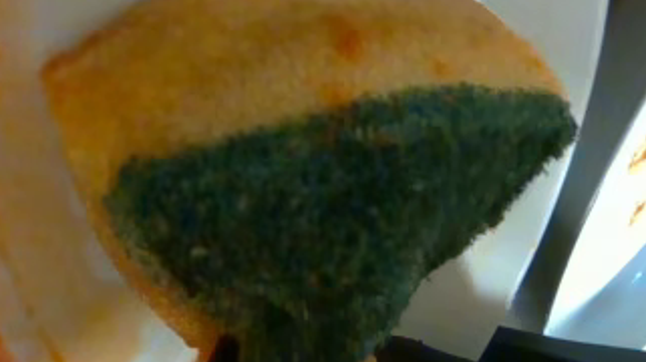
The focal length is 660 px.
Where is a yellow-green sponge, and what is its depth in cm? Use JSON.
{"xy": [320, 155], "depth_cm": 6.6}
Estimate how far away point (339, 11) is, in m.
0.076
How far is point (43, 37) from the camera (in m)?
0.070
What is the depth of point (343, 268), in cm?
7.0
